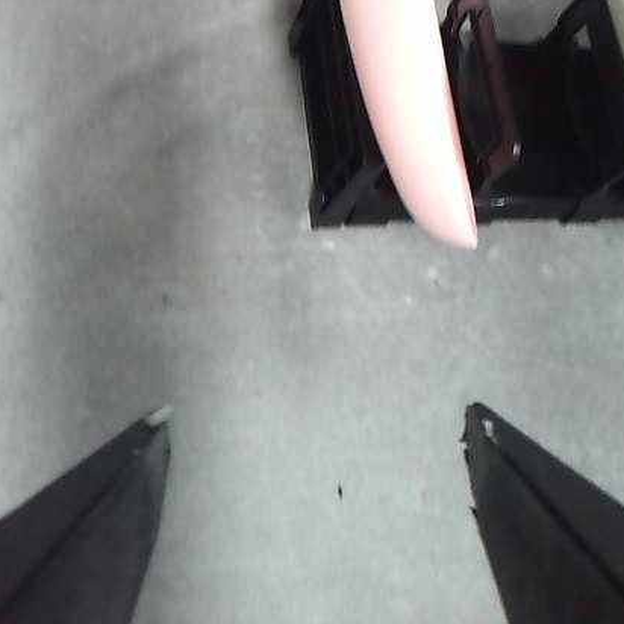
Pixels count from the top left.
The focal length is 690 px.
Give the vertical distance between the gripper's pointing direction and the rack located at column 346, row 126 in the hand-mounted camera view. [inches] Use a full sentence.
Answer: Relative to where the jaws point in the wrist view, the rack located at column 346, row 126 is 0.7 in up.
The distance from the gripper fingertips to the pink plate located at column 399, row 67 is what? [inches] Reply in plain English.
Answer: Straight-line range from the fingertips to the pink plate located at column 399, row 67: 5.9 in.
On which side, left or right, of the fingers is the rack located at column 346, row 126? Use a full sentence.
Answer: To grasp the rack located at column 346, row 126, the jaws have to slide right.
The rack located at column 346, row 126 — depth? [inches] Use a full sentence.
Answer: The rack located at column 346, row 126 has a depth from the camera of 12.6 in.
